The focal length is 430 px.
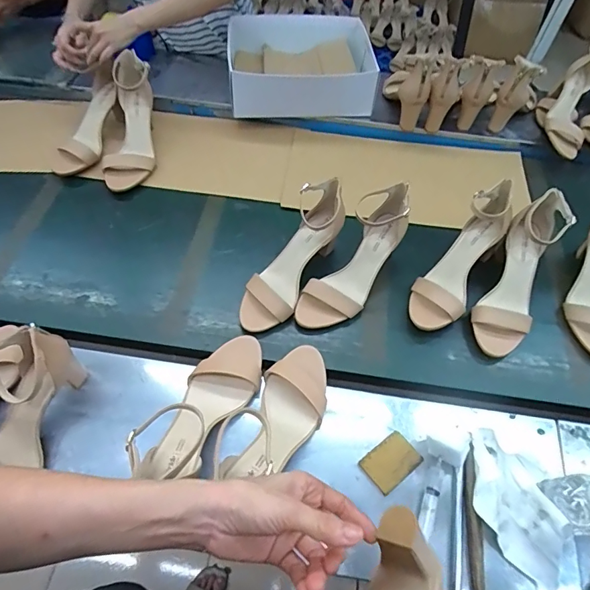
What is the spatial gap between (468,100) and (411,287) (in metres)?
0.49

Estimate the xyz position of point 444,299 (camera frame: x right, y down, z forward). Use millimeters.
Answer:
(261, 8, 741)

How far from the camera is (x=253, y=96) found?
0.97m

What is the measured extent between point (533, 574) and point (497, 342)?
334 mm

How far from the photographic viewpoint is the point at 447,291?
0.76 m

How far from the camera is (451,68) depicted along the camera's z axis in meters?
0.88

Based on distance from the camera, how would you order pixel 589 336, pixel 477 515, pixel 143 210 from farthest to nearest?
pixel 143 210 > pixel 589 336 > pixel 477 515

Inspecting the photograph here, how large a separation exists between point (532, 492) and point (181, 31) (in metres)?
1.26

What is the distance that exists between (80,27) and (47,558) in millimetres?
967

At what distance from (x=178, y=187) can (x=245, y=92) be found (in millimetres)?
273

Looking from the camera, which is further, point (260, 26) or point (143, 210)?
point (260, 26)

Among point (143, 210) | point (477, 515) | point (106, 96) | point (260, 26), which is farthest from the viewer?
point (260, 26)

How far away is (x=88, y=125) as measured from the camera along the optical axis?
3.206 ft

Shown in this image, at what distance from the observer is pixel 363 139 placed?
999 millimetres

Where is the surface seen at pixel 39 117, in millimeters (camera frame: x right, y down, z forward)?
(-642, -445, 1067)

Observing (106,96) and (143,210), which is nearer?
(143,210)

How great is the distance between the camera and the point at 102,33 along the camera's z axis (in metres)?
0.86

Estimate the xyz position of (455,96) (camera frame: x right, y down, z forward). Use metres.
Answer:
(0.350, -0.434, 0.927)

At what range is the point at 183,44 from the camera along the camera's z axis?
1167mm

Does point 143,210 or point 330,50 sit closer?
point 143,210

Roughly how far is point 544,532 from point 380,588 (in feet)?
0.81

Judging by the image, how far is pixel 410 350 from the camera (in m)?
0.72

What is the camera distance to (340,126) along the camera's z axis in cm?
102.3
